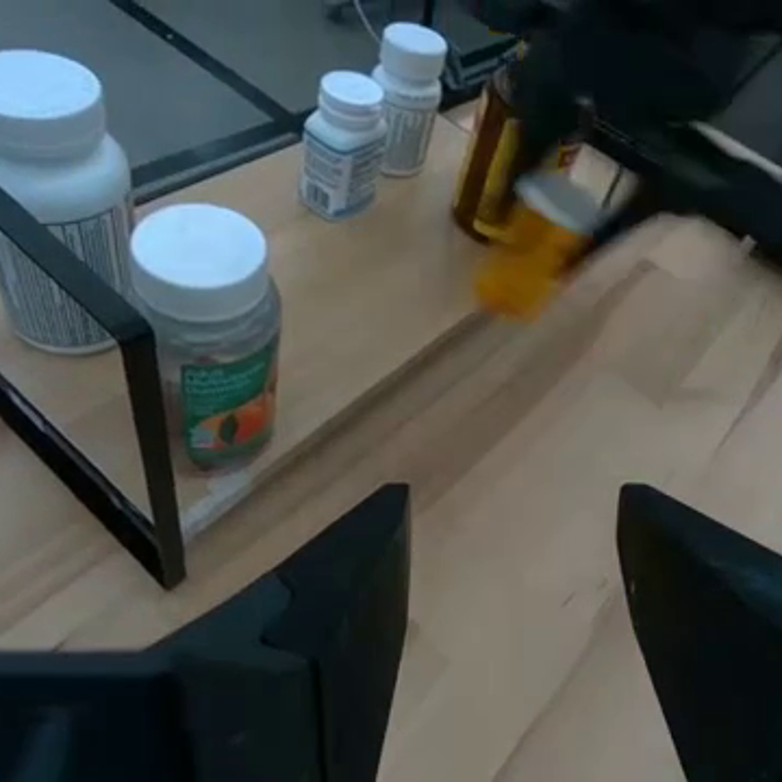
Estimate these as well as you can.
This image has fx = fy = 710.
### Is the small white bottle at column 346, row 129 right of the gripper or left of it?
Left, I think.

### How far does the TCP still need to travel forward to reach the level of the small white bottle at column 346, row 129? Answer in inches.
Looks like 14.4 inches.

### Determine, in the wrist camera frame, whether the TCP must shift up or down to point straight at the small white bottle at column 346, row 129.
Camera frame says up.

